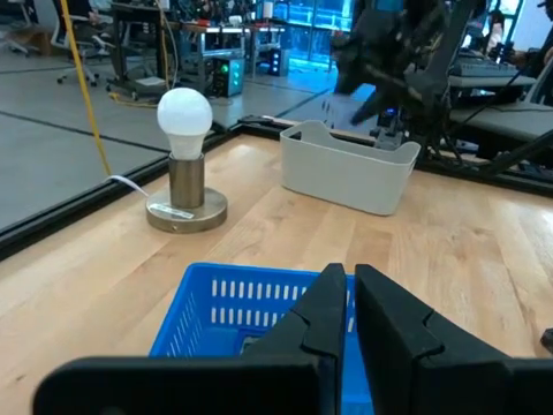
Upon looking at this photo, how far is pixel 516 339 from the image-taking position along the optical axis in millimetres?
322

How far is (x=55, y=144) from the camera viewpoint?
2.91 metres

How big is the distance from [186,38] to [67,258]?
465.9 cm

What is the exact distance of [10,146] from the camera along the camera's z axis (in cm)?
278.3

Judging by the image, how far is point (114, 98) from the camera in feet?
13.98

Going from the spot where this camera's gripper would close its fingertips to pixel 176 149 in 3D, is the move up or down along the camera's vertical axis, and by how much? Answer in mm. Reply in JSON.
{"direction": "up", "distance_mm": 85}

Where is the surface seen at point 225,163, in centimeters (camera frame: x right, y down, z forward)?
(-8.5, -7.6, 65.1)

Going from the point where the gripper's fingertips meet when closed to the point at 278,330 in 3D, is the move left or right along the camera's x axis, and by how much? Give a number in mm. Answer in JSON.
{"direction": "left", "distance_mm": 21}

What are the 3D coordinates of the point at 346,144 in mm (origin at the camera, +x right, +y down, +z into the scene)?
(120, -107, 630)

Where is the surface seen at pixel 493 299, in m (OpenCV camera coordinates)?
(0.231, 0.097, 0.373)

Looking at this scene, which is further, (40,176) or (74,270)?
(40,176)

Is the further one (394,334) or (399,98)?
(399,98)

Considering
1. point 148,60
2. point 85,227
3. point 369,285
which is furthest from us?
point 148,60

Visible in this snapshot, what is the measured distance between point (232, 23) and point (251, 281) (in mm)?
5060

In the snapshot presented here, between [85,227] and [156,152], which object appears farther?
[156,152]

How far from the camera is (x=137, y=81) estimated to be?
4.38 metres

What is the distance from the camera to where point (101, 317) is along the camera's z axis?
1.049 ft

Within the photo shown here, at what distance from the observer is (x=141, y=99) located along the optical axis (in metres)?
4.31

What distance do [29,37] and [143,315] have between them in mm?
6384

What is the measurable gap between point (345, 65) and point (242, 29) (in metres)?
4.72

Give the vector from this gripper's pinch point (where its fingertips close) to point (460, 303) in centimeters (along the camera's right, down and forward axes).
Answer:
(16.7, 7.8, 25.4)

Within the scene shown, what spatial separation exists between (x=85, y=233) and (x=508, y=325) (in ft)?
1.48

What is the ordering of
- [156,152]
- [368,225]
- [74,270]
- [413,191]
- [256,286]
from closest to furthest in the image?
[256,286] < [74,270] < [368,225] < [413,191] < [156,152]

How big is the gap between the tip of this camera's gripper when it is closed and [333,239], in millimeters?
355

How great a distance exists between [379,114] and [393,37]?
0.10 m

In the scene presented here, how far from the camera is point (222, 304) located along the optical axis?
30.7 centimetres

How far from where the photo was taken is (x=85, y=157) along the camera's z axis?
2743 millimetres
